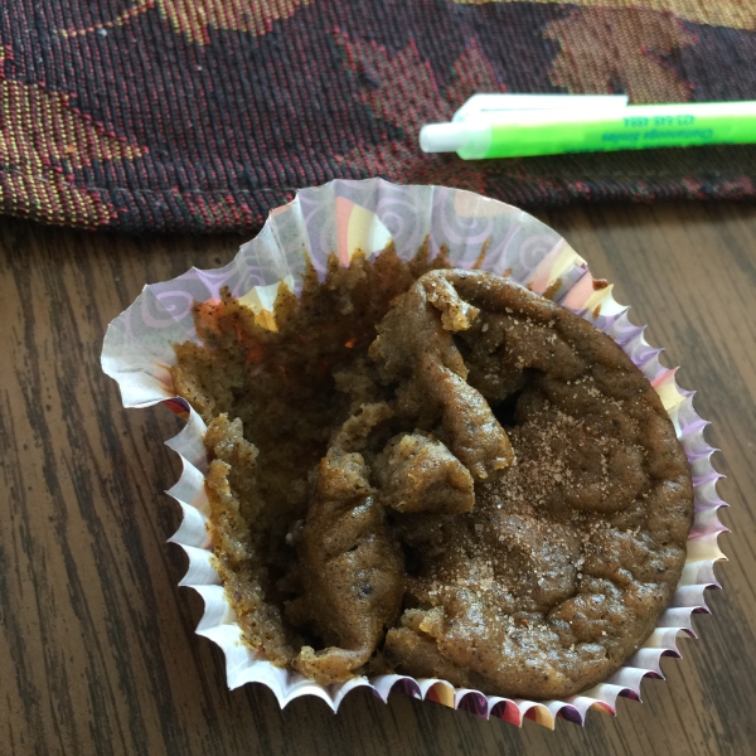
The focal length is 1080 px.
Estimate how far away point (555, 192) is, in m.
0.156
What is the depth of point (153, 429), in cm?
13.3
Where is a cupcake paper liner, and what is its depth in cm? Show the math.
Location: (465, 250)
Edge pixels: (193, 270), (692, 612)
Apparent span = √((692 − 193)² + (612 − 270)²) = 605 px
Actual span ≈ 7.3 cm
Depth = focal length × actual span / apparent span = 1080 × 7.3 / 605 = 13.0 cm
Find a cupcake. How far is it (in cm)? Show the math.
Location: (426, 458)
Edge pixels: (174, 281), (673, 639)
Apparent span = √((673 − 174)² + (639 − 281)²) = 614 px
Actual span ≈ 7.1 cm
Depth = focal length × actual span / apparent span = 1080 × 7.1 / 614 = 12.5 cm
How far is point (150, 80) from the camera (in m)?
0.150
